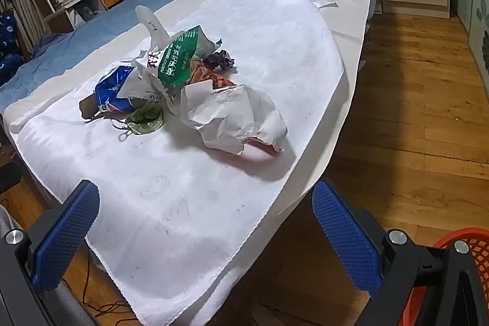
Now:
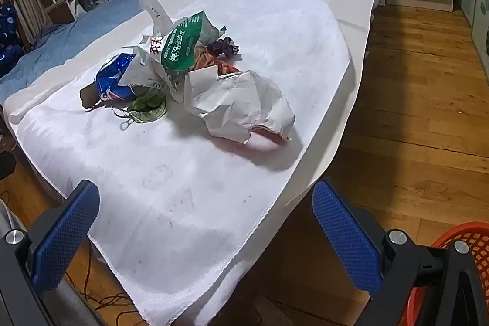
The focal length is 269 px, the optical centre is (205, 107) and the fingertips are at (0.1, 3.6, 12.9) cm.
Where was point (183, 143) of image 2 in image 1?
[180, 154]
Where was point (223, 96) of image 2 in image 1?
[218, 109]
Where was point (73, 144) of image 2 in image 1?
[73, 154]
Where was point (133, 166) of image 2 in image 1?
[131, 177]
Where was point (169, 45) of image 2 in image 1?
[165, 60]
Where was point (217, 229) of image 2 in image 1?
[211, 237]
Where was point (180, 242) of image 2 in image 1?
[176, 249]
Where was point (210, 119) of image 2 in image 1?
[205, 131]
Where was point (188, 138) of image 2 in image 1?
[184, 149]
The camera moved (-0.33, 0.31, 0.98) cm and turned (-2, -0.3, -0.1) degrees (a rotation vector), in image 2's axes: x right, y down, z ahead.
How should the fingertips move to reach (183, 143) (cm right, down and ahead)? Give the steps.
Match in image 1: (180, 154)
Lens distortion: small
Corrected for the turn = (180, 154) rotated by (2, 0.3, 0.1) degrees = (181, 144)
Shift in x = 181 - 183 = -2 px, too small to triangulate
Depth ≈ 27.6 cm
Right of the camera = (x - centre x) × depth / focal length = (183 - 205) × 27.6 / 269 = -2.3 cm
Down from the camera = (y - centre y) × depth / focal length = (143 - 107) × 27.6 / 269 = 3.7 cm
Offset = (right, down, depth) - fingertips = (-2.3, 3.7, 27.6) - (0.1, 3.6, 12.9) = (-2.4, 0.1, 14.7) cm
Is that point where the fingertips would close? no
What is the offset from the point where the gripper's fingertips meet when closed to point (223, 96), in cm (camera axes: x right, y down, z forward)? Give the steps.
Match in image 1: (218, 109)
Lens distortion: small
Corrected for the turn = (218, 109) rotated by (2, 0.3, 0.1) degrees = (219, 100)
Shift in x = 219 - 223 = -4 px, too small to triangulate
Depth ≈ 24.0 cm
Right of the camera = (x - centre x) × depth / focal length = (223 - 205) × 24.0 / 269 = 1.6 cm
Down from the camera = (y - centre y) × depth / focal length = (96 - 107) × 24.0 / 269 = -1.0 cm
Offset = (right, down, depth) - fingertips = (1.6, -1.0, 24.0) - (0.1, 3.6, 12.9) = (1.5, -4.6, 11.1) cm
Is that point where the fingertips would close? no
